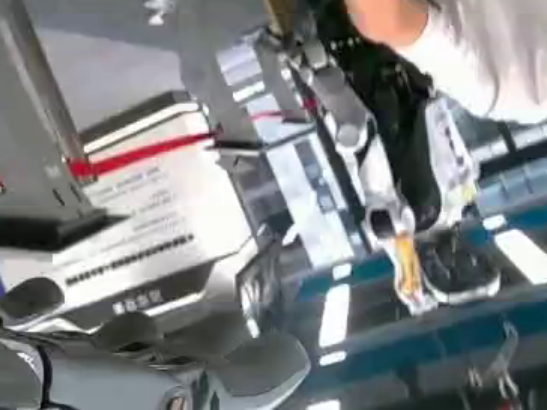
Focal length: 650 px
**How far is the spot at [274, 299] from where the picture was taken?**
6.0m

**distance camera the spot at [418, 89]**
2.1m

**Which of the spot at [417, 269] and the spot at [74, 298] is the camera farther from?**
the spot at [74, 298]

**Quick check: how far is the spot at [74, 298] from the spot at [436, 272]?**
6.3m

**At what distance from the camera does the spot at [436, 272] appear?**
2.3m

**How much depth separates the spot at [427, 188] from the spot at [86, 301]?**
5.7m

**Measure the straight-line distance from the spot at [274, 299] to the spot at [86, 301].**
2.9m

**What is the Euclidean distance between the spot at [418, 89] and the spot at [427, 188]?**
0.3m

